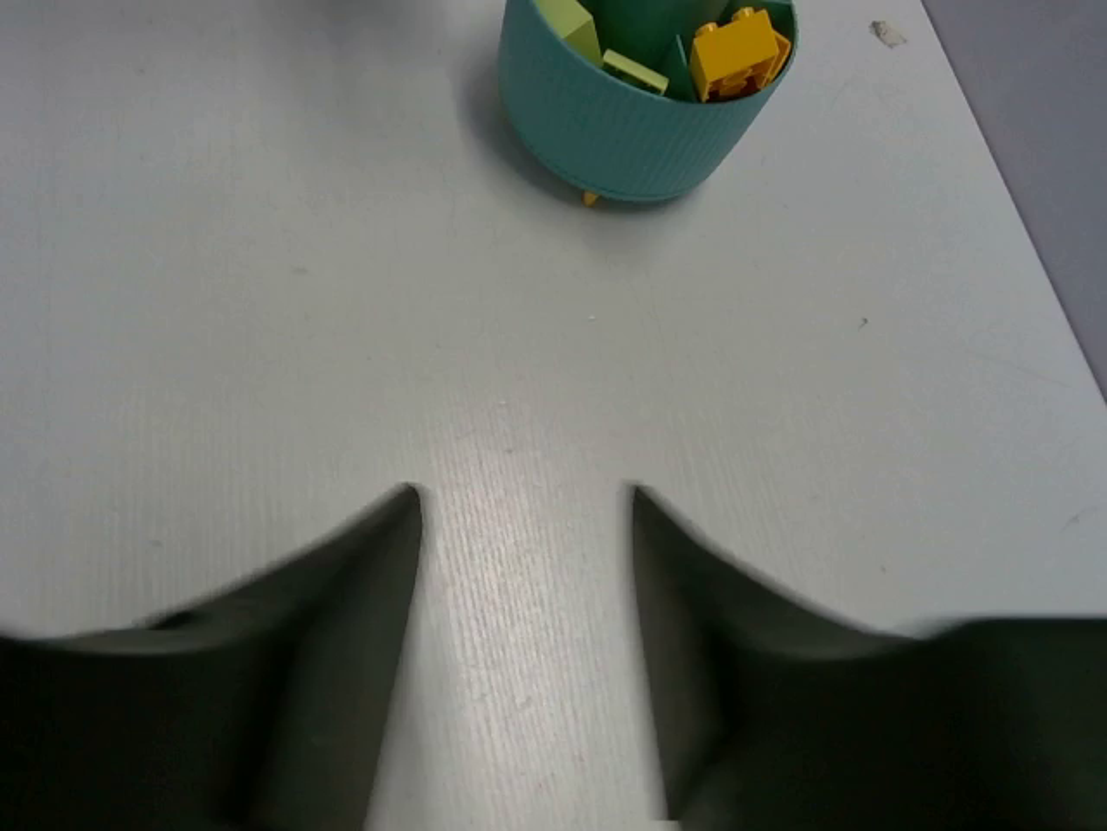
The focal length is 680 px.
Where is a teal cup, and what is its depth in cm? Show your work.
Pixel: (625, 142)
Endpoints: (502, 100), (765, 102)
Size in pixels = √((765 − 502)² + (102 − 100)²) = 263 px
Real size ≈ 13.7 cm
Depth = focal length × real size / size in pixels = 680 × 13.7 / 263 = 35.4 cm
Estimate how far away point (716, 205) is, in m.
0.420
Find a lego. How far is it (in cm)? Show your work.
Pixel: (628, 70)
Endpoints: (602, 57), (667, 89)
Size in pixels = √((667 − 602)² + (89 − 57)²) = 72 px
Real size ≈ 3.3 cm
Depth = focal length × real size / size in pixels = 680 × 3.3 / 72 = 31.2 cm
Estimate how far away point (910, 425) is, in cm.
40.0
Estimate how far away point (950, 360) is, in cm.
42.4
